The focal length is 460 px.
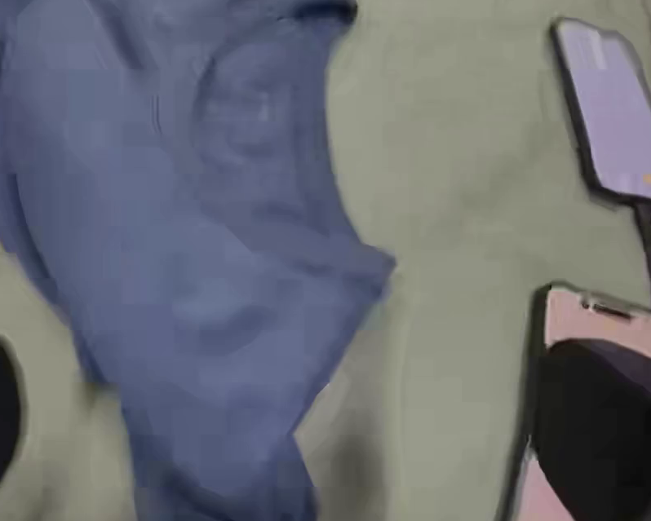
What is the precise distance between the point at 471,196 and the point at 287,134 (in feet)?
0.311

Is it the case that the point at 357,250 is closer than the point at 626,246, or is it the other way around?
the point at 357,250

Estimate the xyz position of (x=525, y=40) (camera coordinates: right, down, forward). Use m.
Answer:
(0.149, -0.148, 0.288)

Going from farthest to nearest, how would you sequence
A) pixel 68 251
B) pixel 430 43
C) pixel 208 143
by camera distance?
1. pixel 430 43
2. pixel 208 143
3. pixel 68 251

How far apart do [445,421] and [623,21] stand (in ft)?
1.269

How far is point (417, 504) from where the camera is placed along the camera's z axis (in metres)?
0.160

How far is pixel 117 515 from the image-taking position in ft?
0.448

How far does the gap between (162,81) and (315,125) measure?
0.248 feet

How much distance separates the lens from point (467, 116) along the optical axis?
245 mm

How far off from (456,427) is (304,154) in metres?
0.133

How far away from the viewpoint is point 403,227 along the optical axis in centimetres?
20.7

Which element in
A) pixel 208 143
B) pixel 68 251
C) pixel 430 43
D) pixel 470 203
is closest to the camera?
pixel 68 251

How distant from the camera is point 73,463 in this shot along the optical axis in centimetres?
13.9

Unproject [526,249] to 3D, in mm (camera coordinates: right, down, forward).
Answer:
(97, -1, 215)

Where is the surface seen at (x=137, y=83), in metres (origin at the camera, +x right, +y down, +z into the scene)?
(-0.084, -0.075, 0.182)

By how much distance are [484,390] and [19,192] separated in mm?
204

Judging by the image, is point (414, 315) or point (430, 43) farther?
point (430, 43)

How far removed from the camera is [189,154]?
0.596 ft

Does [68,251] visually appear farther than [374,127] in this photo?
No

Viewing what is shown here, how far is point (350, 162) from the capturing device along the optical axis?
216 millimetres

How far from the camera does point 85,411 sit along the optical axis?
147 mm

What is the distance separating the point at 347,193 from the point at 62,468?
0.529 ft

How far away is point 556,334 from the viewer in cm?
19.4
